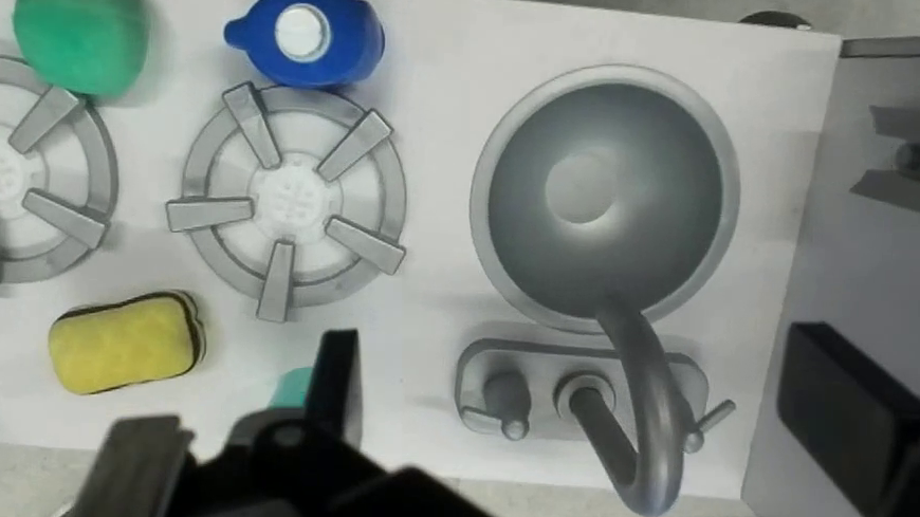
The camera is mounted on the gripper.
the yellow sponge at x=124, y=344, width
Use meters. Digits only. 0.050
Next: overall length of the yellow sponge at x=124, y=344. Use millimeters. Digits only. 88
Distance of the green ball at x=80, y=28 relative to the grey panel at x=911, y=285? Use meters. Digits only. 0.441
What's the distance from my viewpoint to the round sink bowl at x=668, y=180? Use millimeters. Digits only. 469
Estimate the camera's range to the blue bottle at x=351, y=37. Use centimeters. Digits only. 39.0
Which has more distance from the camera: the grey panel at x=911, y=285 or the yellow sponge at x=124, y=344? yellow sponge
